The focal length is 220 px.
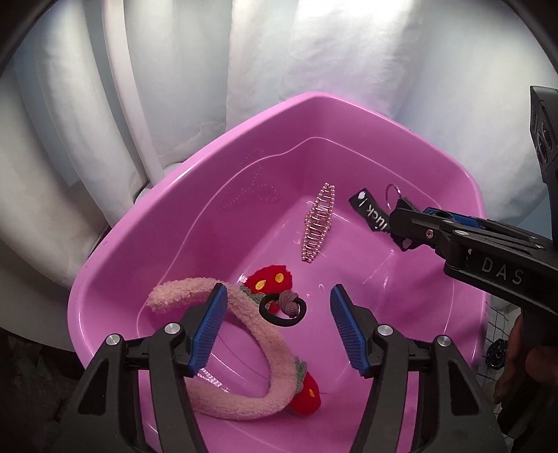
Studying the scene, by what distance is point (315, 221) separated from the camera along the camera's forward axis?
0.305m

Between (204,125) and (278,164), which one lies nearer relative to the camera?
(278,164)

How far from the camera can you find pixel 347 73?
7.62 inches

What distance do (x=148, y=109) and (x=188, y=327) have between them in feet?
1.020

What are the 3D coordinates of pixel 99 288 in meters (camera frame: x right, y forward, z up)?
(-0.113, 0.096, -0.034)

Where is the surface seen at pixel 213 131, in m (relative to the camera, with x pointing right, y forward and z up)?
(-0.136, 0.392, 0.210)

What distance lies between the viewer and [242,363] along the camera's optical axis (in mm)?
228

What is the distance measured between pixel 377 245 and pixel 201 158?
0.299 meters

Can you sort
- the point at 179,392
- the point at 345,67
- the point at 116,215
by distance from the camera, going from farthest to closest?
the point at 116,215
the point at 345,67
the point at 179,392

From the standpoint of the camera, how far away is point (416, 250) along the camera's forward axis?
267mm

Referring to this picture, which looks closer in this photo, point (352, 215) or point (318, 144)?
point (318, 144)

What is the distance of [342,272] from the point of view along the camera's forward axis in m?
0.302

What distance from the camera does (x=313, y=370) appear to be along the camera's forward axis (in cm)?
22.7

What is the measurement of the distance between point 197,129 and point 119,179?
0.593 feet

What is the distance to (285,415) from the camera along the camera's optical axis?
0.559ft

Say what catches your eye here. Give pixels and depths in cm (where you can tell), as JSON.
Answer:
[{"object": "dark watch", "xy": [495, 354]}, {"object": "brown knot", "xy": [284, 306]}, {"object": "pearl hair clip", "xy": [319, 223], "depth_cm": 30.5}, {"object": "pink plastic tub", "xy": [195, 167], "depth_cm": 14.1}, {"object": "fuzzy pink headband", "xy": [281, 367], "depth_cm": 19.1}]

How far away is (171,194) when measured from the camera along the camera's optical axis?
13.2cm

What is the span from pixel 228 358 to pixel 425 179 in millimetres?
339
